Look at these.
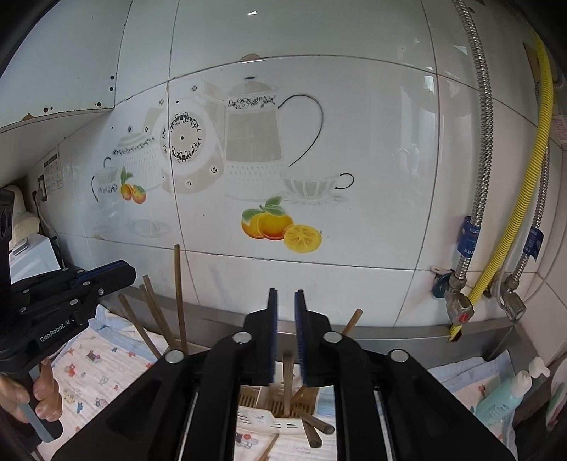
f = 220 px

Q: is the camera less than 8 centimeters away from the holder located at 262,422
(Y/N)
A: N
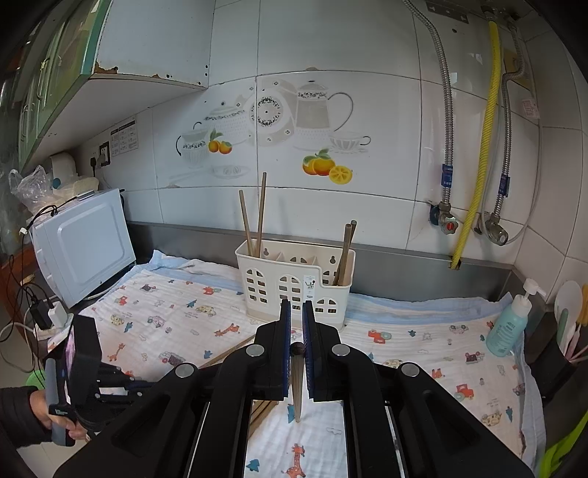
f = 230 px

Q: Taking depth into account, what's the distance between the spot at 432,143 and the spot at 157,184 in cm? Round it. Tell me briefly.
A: Roughly 69 centimeters.
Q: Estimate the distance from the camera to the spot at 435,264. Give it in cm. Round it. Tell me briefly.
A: 42 centimeters from the camera.
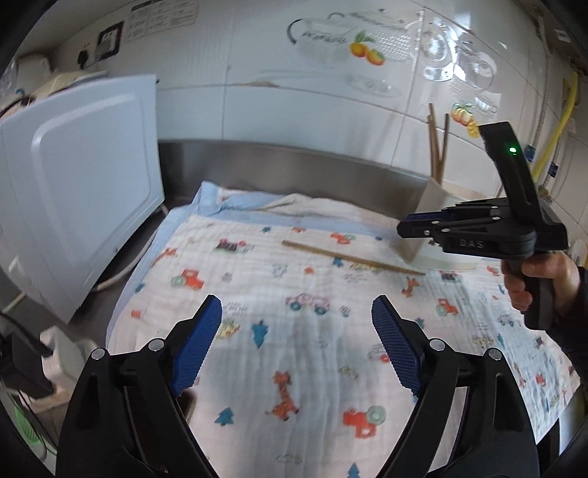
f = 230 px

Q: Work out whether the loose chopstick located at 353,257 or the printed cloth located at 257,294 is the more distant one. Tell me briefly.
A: The loose chopstick, I'd say.
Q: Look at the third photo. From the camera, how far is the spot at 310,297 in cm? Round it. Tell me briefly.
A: Depth: 27 centimeters.
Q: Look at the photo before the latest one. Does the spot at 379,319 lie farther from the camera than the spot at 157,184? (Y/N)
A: N
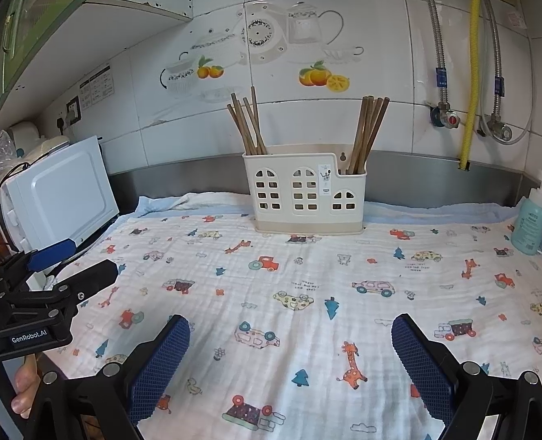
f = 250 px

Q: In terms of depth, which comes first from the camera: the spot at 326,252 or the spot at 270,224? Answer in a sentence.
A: It looks like the spot at 326,252 is nearer.
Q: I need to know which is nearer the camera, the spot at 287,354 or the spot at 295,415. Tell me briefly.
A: The spot at 295,415, by the look of it.
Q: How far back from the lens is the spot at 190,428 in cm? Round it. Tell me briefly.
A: About 16 centimeters from the camera.
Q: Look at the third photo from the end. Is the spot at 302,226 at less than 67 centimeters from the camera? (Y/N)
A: Y
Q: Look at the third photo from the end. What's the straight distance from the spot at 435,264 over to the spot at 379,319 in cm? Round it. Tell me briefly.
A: 17 centimeters or so.
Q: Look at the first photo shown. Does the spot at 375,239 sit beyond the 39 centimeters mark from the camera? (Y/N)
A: N
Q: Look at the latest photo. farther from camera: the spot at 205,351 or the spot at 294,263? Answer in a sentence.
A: The farther one is the spot at 294,263.
